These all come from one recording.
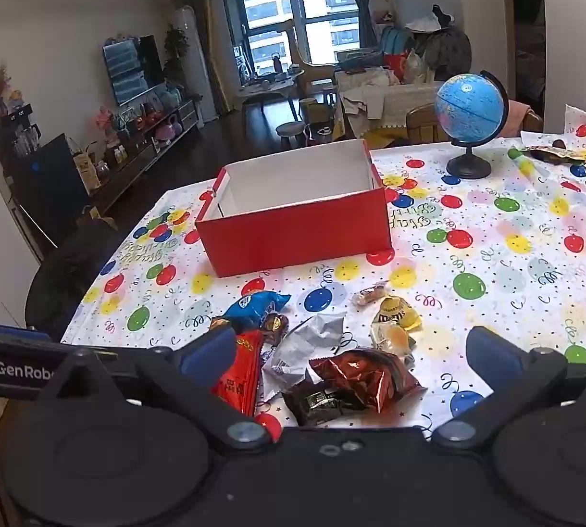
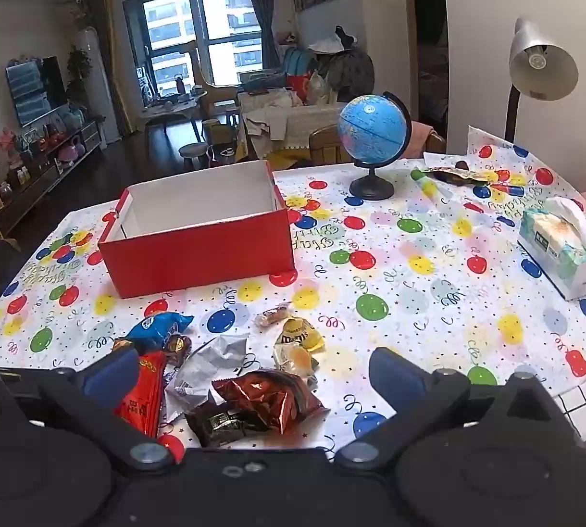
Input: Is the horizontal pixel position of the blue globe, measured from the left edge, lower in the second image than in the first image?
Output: yes
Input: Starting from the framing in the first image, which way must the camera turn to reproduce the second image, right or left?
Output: right
